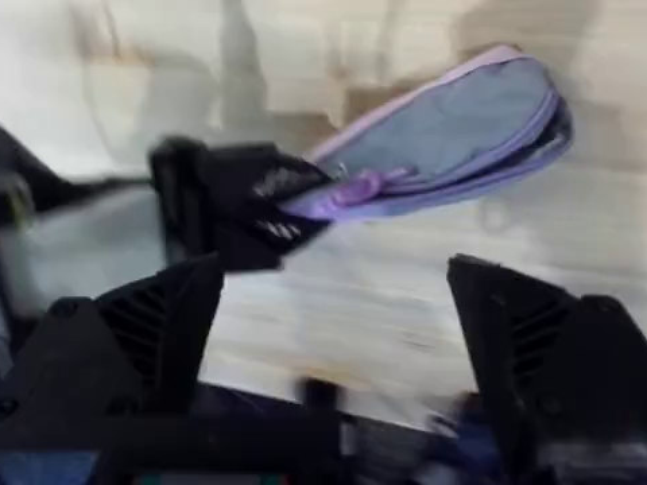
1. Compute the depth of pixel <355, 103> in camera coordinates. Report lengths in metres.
0.393 metres
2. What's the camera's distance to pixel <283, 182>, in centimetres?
33.8 centimetres
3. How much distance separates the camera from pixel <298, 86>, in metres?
0.399 metres
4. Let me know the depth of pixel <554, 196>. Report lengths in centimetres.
38.7 centimetres
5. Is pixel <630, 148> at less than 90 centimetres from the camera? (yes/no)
yes
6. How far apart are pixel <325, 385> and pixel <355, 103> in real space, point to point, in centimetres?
30.2 centimetres
